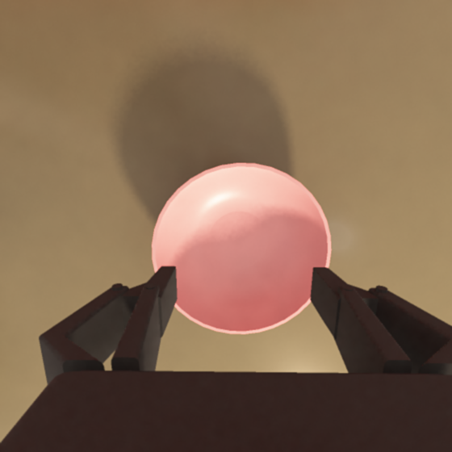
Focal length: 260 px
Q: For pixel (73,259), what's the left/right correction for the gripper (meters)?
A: Left: 0.182 m.
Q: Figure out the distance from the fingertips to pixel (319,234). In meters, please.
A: 0.126 m.
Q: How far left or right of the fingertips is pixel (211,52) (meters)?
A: Left: 0.025 m.
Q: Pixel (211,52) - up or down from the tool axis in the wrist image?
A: Up.
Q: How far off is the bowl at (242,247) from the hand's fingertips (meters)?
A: 0.134 m.
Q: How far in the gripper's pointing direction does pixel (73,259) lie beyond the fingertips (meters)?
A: 0.133 m.
